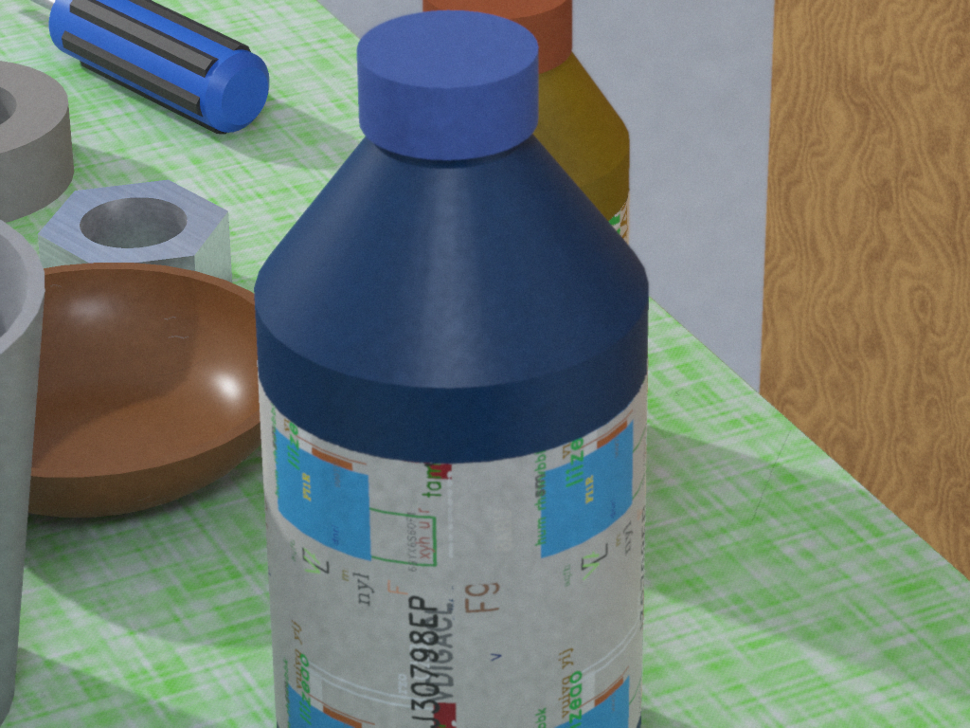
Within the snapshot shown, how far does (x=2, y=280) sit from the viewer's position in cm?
61.3

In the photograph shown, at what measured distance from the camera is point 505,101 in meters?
0.534

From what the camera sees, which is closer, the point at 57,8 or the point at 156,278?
the point at 156,278

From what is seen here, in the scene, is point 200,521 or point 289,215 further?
point 289,215

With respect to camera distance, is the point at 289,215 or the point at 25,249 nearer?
the point at 25,249

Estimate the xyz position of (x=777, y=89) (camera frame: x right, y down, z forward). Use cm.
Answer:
(9.7, -9.1, 109.0)

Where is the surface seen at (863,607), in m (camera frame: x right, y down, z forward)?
(0.076, 0.049, 0.659)

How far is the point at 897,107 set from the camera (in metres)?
1.024

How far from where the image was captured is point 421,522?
0.549 meters

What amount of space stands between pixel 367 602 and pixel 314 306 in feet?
0.175

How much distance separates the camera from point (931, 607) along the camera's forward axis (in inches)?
25.95

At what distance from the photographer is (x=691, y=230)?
232.2cm

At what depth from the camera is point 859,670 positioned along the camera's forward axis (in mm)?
641

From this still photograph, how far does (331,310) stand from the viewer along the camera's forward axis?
1.782 ft

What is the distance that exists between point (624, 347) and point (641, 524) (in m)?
0.043

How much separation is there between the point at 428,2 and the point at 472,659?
149mm

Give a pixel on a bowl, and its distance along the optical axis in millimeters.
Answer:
[140,387], 727 millimeters

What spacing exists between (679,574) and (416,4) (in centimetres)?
201.7
